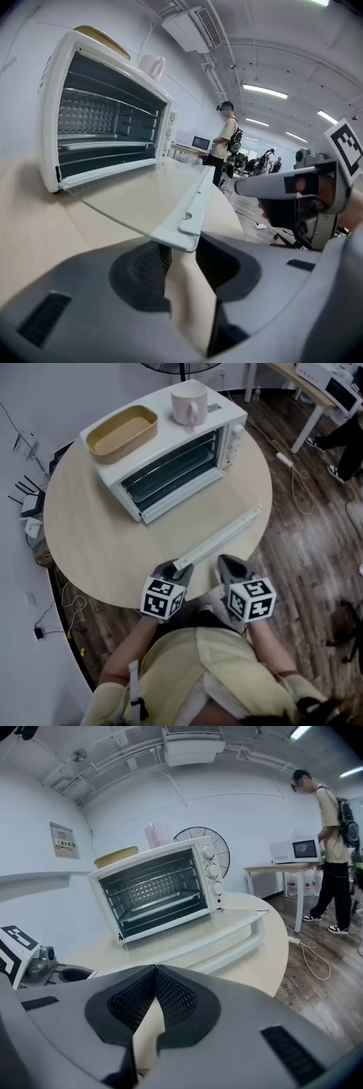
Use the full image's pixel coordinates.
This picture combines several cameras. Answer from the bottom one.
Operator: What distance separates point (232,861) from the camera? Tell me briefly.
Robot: The estimated depth of point (232,861) from the camera is 1795 mm.
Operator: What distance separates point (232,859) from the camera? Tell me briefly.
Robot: The estimated depth of point (232,859) from the camera is 1787 mm.
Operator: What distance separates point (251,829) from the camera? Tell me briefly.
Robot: The estimated depth of point (251,829) from the camera is 1696 mm.
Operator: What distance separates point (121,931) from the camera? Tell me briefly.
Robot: The estimated depth of point (121,931) from the camera is 326 mm.
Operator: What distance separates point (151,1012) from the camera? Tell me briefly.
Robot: The estimated depth of point (151,1012) from the camera is 125 mm.
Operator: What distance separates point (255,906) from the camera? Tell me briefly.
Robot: The estimated depth of point (255,906) from the camera is 372 mm.
